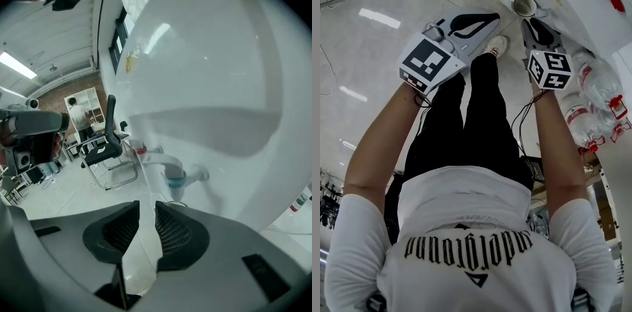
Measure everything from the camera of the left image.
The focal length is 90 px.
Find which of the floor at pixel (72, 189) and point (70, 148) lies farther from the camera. point (70, 148)
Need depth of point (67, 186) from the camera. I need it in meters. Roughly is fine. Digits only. 1.13
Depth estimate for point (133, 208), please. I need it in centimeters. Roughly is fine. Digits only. 9
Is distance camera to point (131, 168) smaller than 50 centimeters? No
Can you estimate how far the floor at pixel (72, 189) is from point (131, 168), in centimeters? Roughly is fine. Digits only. 103
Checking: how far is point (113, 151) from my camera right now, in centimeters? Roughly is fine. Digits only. 90
